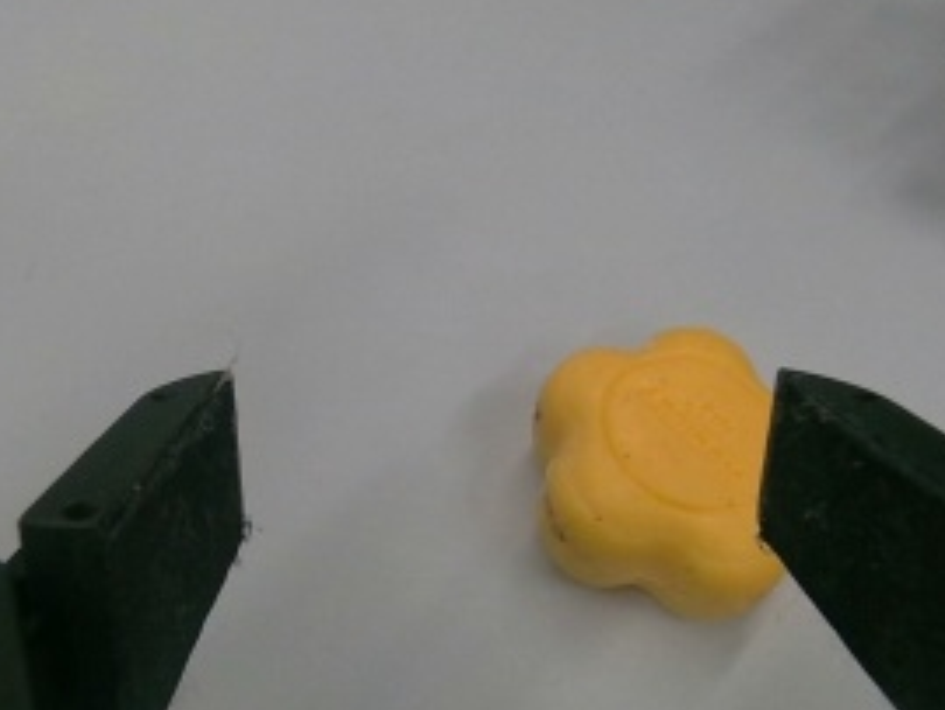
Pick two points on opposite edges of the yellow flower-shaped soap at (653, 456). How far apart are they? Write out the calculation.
Real size: about 5.6 cm
Edges: (645, 346), (666, 608)
Size in pixels = sqrt((666 - 645)^2 + (608 - 346)^2) = 263 px
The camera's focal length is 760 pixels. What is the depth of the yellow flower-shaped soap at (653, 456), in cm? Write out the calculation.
Depth = focal length * real size / size in pixels = 760 * 5.6 / 263 = 16.2 cm
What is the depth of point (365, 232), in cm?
23.6
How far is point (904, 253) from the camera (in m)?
0.233
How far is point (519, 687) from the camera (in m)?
0.162
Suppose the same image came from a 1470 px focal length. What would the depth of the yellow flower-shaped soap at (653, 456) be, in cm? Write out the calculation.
Depth = focal length * real size / size in pixels = 1470 * 5.6 / 263 = 31.3 cm
